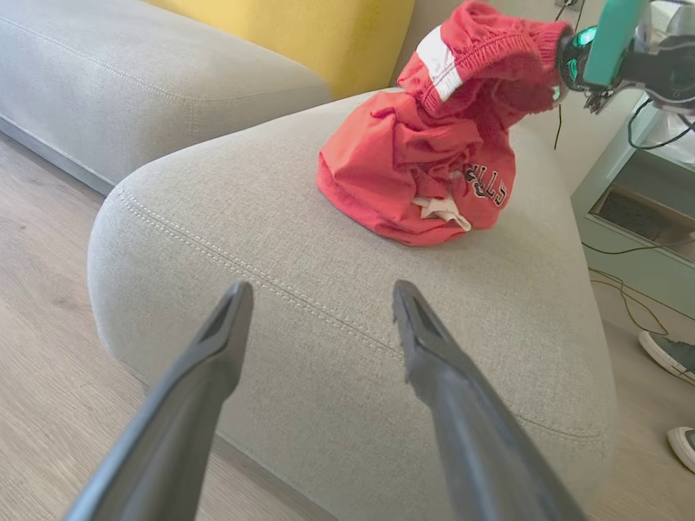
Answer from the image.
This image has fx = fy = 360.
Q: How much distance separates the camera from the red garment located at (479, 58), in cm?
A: 25.9
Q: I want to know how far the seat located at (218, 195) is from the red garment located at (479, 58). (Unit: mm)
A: 255
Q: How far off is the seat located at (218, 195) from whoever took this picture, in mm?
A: 345
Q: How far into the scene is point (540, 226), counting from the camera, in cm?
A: 45.8
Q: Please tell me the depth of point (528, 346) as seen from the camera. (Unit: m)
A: 0.295
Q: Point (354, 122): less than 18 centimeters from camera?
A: No
